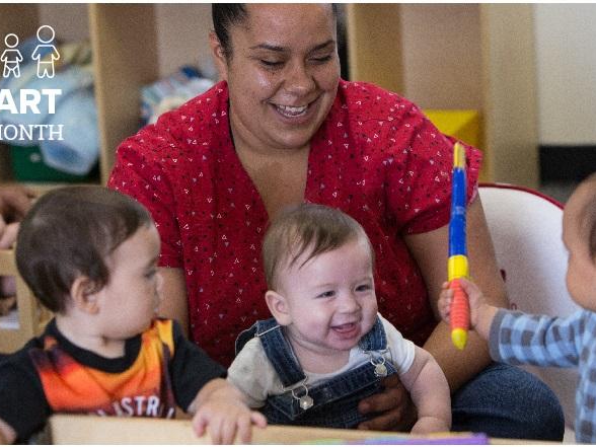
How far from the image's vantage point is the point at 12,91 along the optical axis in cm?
360

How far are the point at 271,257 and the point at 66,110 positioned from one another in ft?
7.17

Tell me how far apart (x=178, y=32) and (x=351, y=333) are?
2.53 metres

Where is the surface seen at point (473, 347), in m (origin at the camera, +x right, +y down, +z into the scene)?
(0.26, 0.18, 1.78)

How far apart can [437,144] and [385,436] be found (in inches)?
28.6

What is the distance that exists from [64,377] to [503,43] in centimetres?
266

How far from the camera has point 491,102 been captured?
3628 millimetres

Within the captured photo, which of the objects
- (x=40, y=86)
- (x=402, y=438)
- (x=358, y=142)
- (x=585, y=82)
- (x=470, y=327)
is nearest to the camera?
(x=402, y=438)

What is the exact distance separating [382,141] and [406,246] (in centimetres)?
18

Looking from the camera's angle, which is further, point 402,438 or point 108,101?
point 108,101

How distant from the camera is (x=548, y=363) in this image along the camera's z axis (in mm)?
1415

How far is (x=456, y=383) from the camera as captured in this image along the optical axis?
1770 mm

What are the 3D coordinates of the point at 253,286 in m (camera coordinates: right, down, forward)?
(-0.07, 0.09, 1.80)

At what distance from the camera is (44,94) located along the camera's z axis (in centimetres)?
351

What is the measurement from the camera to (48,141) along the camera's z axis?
3651mm

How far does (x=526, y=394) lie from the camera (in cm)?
172

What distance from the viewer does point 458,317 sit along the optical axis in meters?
1.35

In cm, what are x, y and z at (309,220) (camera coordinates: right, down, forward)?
(2, 0, 157)

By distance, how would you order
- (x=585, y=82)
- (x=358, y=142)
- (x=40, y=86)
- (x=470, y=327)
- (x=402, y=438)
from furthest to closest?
(x=585, y=82)
(x=40, y=86)
(x=358, y=142)
(x=470, y=327)
(x=402, y=438)

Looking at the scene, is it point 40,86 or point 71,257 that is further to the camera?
point 40,86

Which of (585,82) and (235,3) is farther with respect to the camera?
(585,82)

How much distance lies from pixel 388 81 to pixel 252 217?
214 cm

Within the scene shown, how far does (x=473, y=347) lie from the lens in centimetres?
178
